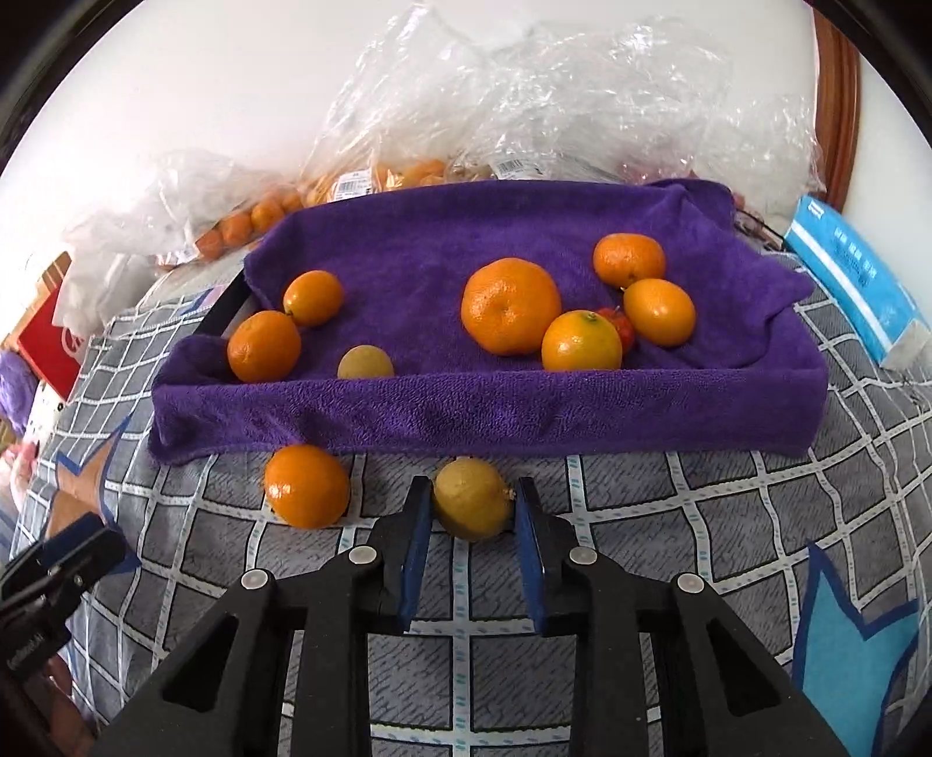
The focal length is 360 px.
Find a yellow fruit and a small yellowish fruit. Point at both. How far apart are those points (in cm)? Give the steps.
Yellow fruit: at (472, 505), depth: about 10.4 cm
Small yellowish fruit: at (364, 362), depth: about 14.2 cm
Offset across the image: about 6.4 cm
Depth offset = 14.2 - 10.4 = 3.8 cm
Total distance = sqrt(offset across the image^2 + depth offset^2) = sqrt(6.4^2 + 3.8^2) = 7.4 cm
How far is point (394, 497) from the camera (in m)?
0.128
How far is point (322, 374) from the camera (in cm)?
16.5
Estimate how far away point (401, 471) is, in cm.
13.3
